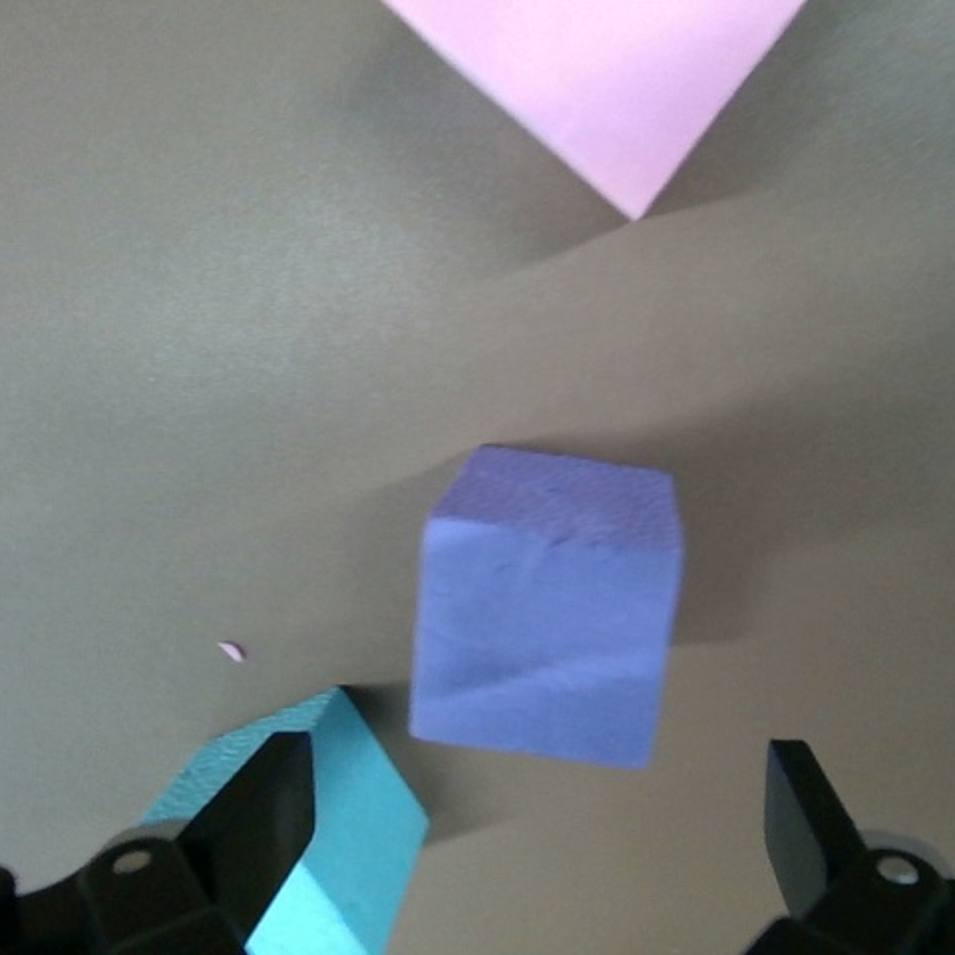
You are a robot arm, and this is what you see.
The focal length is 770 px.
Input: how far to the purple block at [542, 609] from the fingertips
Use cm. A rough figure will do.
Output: About 4 cm.
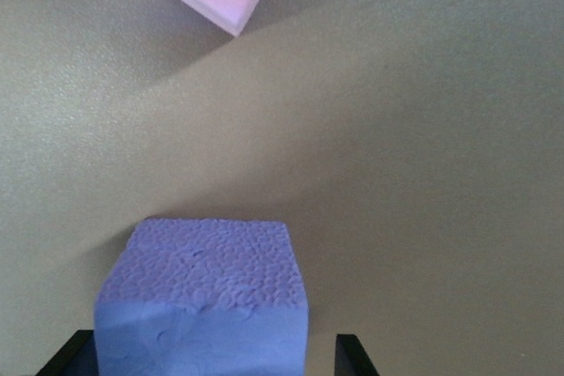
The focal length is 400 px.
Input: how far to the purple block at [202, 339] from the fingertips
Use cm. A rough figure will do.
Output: About 6 cm.
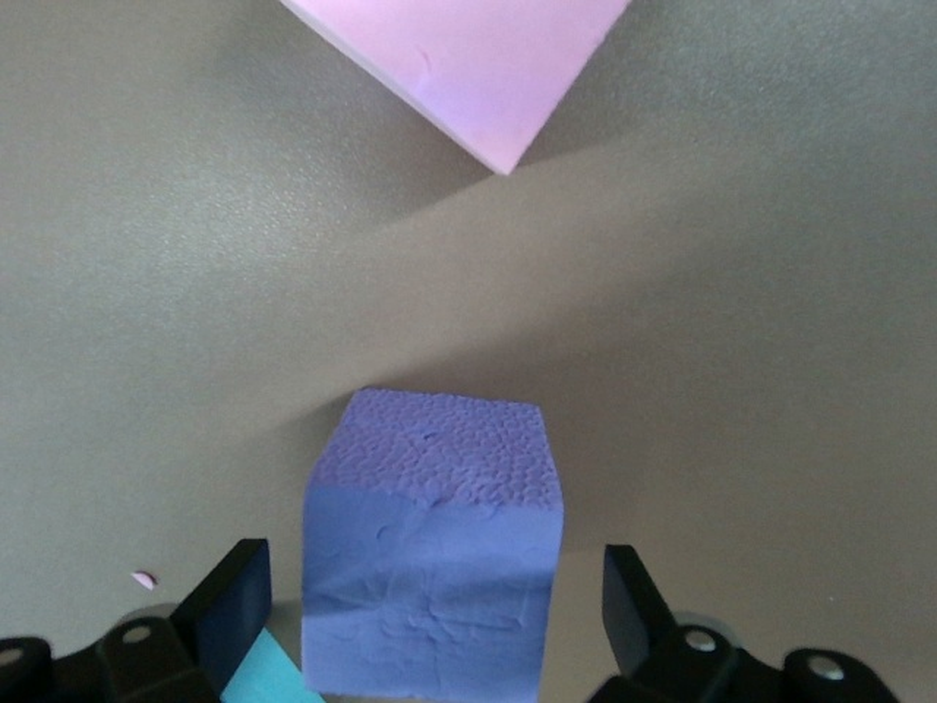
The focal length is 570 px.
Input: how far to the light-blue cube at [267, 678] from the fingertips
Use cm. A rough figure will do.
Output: About 9 cm.
